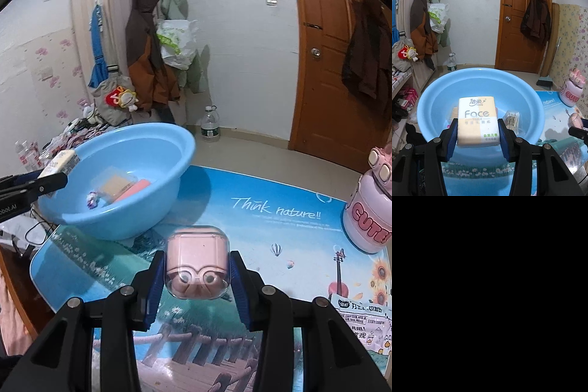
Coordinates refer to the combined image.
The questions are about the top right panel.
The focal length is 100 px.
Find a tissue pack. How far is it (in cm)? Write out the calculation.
Position in the image: (478, 121)
Edges: (457, 122), (497, 120)
Apparent size = sqrt((497 - 457)**2 + (122 - 120)**2) = 40 px
Actual size ~ 4.6 cm
Distance from the camera = focal length * actual size / apparent size = 100 * 4.6 / 40 = 11.5 cm
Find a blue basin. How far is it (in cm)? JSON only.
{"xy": [535, 99], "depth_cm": 19.2}
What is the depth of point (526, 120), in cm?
19.0
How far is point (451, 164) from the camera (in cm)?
16.6
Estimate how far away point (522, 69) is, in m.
1.645
